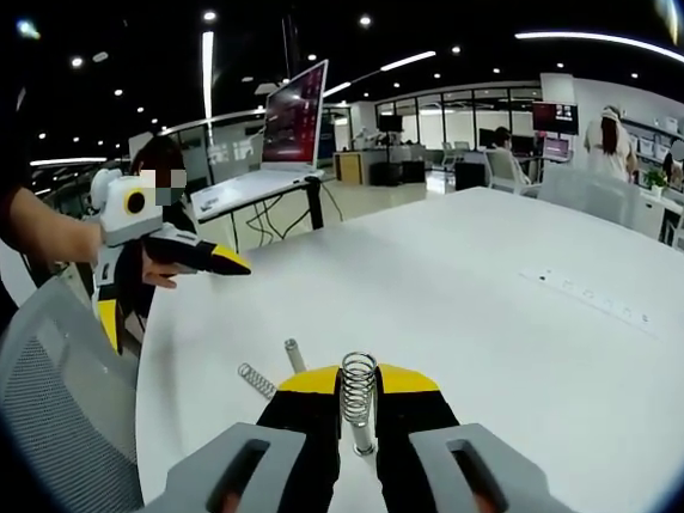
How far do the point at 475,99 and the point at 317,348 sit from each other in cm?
645.8

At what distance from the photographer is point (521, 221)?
1.809 feet

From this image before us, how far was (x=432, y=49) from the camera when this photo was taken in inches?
128.60

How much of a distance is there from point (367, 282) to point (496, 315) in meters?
0.196

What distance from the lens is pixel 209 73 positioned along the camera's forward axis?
9.514 ft

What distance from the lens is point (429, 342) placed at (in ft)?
0.835

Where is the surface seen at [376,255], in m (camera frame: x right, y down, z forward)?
(0.064, -0.002, 0.471)

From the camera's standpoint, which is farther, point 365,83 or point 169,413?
point 365,83

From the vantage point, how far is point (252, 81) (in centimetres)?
405.0

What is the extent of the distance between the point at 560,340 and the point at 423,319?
180 millimetres

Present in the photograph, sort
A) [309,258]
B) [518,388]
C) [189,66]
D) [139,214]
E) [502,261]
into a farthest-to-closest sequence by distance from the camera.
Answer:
1. [189,66]
2. [309,258]
3. [502,261]
4. [139,214]
5. [518,388]

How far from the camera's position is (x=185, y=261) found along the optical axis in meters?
0.246

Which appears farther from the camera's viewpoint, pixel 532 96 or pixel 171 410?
pixel 532 96

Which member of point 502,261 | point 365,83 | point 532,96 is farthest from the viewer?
point 365,83

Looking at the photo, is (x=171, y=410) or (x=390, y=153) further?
(x=390, y=153)

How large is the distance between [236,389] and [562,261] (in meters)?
0.560

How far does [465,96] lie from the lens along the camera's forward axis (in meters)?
4.567

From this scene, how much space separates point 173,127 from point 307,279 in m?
6.301

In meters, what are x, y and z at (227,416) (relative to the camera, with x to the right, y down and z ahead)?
(-0.110, 0.152, 0.188)

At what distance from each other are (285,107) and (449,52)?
4.971m

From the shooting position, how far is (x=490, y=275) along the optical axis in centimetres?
35.4

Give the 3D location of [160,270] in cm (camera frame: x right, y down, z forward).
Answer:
(-22.7, 1.8, 25.9)

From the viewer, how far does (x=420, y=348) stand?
25.0 cm
